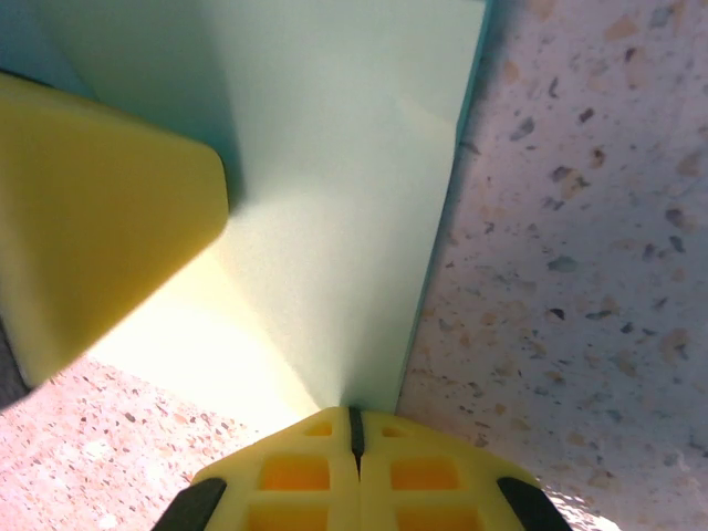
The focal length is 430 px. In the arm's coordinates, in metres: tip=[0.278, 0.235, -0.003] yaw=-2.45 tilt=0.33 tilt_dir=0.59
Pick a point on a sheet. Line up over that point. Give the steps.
Sheet: pixel (343, 166)
Spot straight below the gripper: (362, 430)
Offset right in the picture ≈ -0.002 m
Offset up in the picture ≈ 0.057 m
Picture right, in the arm's axes = (cos(yaw), sin(yaw)) = (cos(-2.45), sin(-2.45)) = (-0.770, -0.638)
Picture up, in the arm's axes = (-sin(yaw), cos(yaw)) = (0.638, -0.770)
Move = offset right × picture right + offset up × picture up = -0.002 × (-0.770, -0.638) + 0.057 × (0.638, -0.770) = (0.038, -0.043) m
Target = tip + move = (0.278, 0.235) + (0.038, -0.043) = (0.316, 0.192) m
Distance to move = √(0.038² + (-0.043)²) = 0.057 m
Lined up before the move (within 0.02 m)? 0.057 ≥ 0.02, so no
